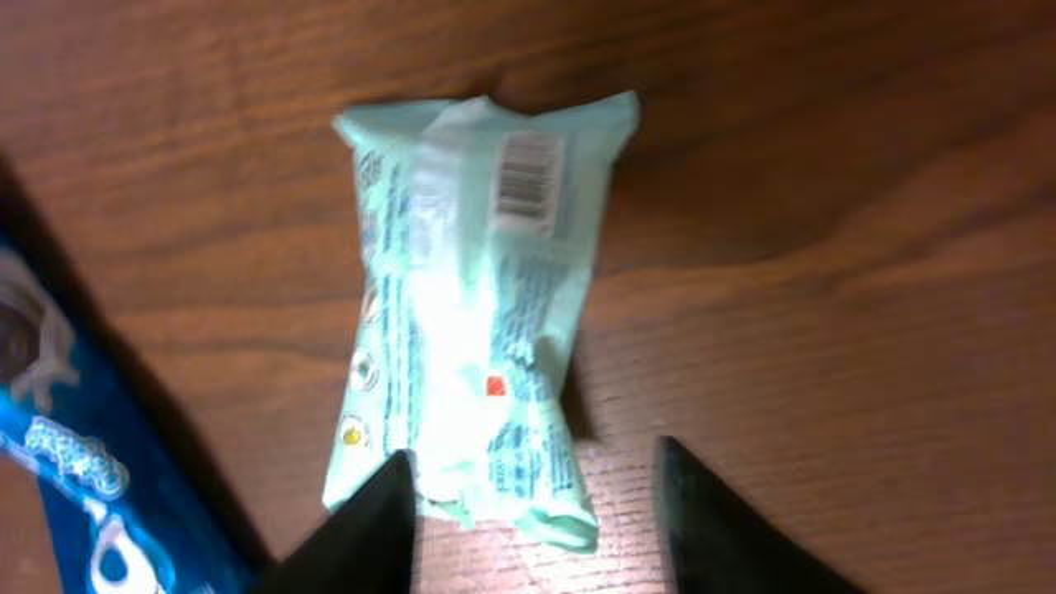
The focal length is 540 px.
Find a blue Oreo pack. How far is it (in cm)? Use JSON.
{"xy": [141, 543], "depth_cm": 16.5}
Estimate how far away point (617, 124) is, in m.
0.155
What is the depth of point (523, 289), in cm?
13.6
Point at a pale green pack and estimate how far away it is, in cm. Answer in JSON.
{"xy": [482, 179], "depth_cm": 13.5}
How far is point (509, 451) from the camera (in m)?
0.143
